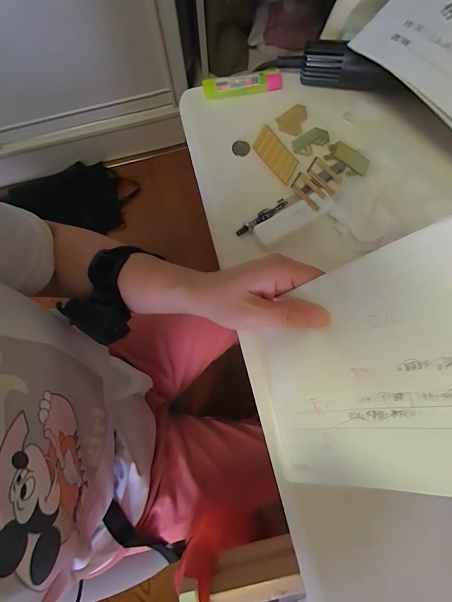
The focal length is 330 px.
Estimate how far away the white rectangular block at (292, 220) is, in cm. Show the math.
Edges: (257, 238), (330, 198)
Real size ~ 7.7 cm
Size in the image = sqrt((330 - 257)**2 + (238 - 198)**2) = 83 px
Distance from the camera = focal length * real size / size in the image = 330 * 7.7 / 83 = 30.6 cm
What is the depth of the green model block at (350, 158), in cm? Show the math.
Edges: (328, 147), (368, 167)
Real size ~ 4.4 cm
Size in the image = sqrt((368 - 328)**2 + (167 - 147)**2) = 45 px
Distance from the camera = focal length * real size / size in the image = 330 * 4.4 / 45 = 32.3 cm
